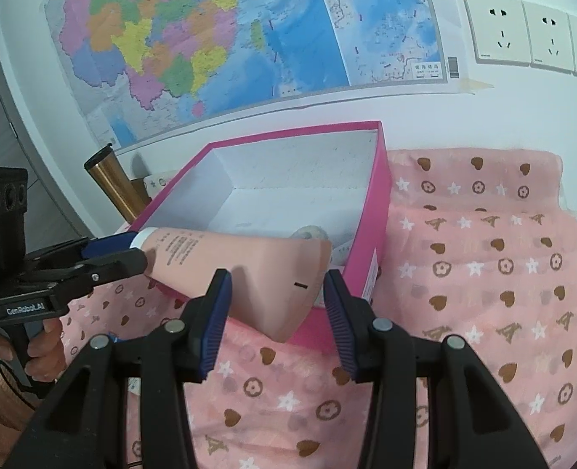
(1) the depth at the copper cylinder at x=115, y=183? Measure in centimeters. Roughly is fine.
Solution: Approx. 49 centimeters
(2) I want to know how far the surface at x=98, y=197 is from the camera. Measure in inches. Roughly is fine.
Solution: Approx. 38 inches
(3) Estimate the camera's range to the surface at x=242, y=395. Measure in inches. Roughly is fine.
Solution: Approx. 8 inches
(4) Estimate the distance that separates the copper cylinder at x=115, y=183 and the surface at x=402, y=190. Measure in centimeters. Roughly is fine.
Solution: Approx. 57 centimeters
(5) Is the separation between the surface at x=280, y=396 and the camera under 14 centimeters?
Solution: No
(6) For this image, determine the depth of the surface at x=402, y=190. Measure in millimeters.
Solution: Approx. 335 millimeters
